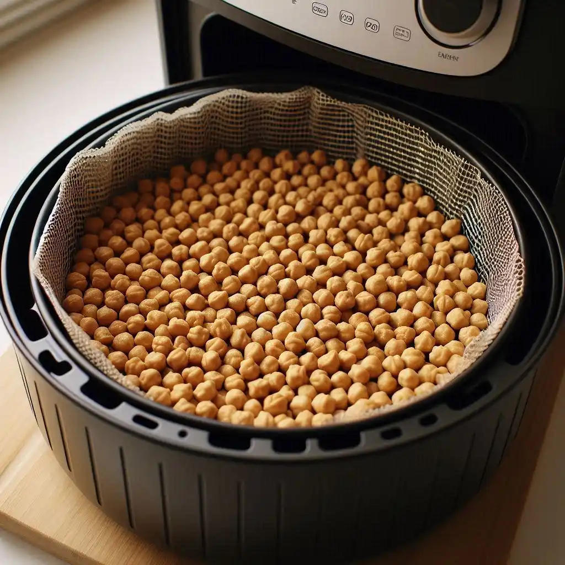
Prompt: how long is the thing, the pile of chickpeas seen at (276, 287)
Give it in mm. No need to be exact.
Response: 187 millimetres, roughly.

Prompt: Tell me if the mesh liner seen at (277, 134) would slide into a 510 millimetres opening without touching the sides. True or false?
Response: True

